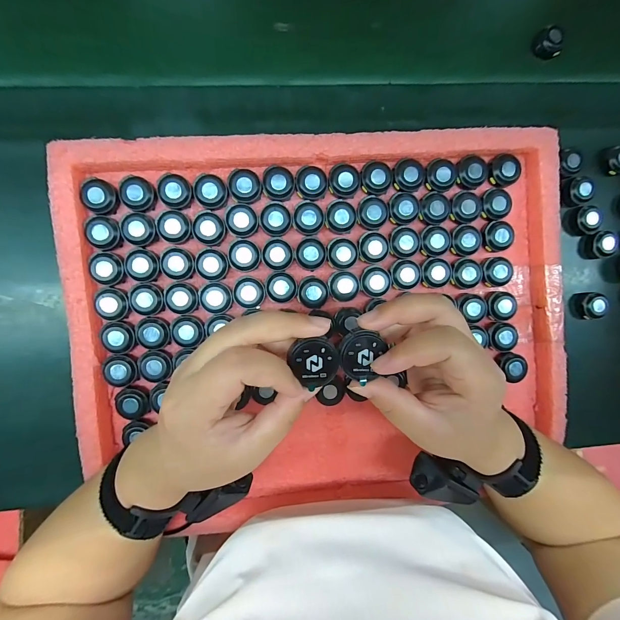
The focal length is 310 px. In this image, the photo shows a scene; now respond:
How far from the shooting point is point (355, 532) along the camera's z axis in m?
0.23

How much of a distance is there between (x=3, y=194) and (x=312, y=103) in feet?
1.03

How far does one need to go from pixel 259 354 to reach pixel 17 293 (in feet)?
0.98

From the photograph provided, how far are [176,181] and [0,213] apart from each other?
0.623 ft

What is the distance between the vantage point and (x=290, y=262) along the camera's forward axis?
28.7cm

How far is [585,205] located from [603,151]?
6.7cm

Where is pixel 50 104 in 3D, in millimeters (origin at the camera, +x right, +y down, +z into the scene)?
(-246, -195, 291)

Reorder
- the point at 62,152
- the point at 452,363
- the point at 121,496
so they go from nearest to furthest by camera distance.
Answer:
1. the point at 452,363
2. the point at 121,496
3. the point at 62,152

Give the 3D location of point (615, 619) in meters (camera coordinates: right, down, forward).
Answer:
(0.201, 0.204, 0.202)

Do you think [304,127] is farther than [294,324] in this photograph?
Yes

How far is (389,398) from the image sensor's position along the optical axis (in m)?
0.18

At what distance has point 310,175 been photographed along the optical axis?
0.28m

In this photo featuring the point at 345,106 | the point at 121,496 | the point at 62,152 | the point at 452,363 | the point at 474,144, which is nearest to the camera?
the point at 452,363

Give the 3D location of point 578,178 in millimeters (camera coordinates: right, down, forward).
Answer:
(287, -141, 328)

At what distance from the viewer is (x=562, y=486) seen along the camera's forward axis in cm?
26.0

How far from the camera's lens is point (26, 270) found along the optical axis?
1.003ft

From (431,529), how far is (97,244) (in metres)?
0.36

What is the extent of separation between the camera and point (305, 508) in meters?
0.26

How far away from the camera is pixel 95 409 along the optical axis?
272mm

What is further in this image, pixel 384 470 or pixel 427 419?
pixel 384 470

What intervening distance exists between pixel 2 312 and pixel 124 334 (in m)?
0.13

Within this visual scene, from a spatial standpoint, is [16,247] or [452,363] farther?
[16,247]

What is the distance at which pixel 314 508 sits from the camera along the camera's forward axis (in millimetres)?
260
